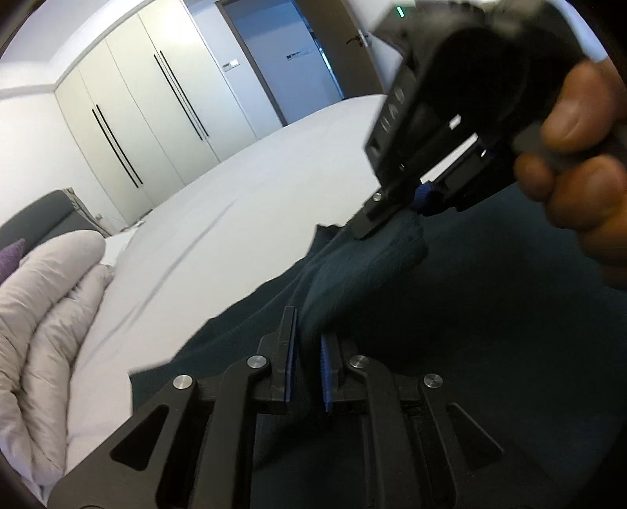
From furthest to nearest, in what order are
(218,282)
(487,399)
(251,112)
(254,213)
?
1. (251,112)
2. (254,213)
3. (218,282)
4. (487,399)

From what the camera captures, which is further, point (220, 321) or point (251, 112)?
point (251, 112)

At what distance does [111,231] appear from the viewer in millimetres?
1476

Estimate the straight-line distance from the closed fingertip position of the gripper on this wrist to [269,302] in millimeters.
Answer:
87

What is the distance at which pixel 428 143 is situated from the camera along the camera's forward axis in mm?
97

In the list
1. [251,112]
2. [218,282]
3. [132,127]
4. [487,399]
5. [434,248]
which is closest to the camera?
[487,399]

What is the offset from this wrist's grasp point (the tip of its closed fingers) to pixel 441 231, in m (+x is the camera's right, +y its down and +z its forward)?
(0.115, -0.054, 0.053)

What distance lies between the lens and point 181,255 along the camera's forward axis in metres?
0.43

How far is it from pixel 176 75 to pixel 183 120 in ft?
1.46

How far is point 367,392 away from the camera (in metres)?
0.07

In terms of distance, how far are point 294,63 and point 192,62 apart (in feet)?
5.62

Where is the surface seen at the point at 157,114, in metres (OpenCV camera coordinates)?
(-1.308, -1.223, 1.565)

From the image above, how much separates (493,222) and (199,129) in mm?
2242

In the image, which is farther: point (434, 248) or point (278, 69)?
point (278, 69)

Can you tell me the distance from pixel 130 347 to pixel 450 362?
0.40 metres

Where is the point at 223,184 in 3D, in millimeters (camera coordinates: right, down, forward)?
(-265, -222, 721)

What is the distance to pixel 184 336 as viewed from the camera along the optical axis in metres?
0.24

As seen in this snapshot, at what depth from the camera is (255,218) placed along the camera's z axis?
15.51 inches

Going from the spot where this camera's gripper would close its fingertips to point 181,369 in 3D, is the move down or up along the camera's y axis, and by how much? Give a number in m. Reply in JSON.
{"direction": "down", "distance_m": 0.074}

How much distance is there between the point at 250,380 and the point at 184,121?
228.7 cm

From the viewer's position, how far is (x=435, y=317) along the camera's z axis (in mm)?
133

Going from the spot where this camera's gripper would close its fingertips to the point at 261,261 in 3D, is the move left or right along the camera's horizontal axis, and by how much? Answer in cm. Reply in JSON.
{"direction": "left", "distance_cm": 5.4}

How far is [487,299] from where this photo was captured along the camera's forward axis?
0.12 m

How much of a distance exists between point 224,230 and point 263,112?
7.521 ft

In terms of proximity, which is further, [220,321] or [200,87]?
[200,87]

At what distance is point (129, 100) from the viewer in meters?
1.38

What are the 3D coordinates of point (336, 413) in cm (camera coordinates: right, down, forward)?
(0.9, 5.1, 6.5)
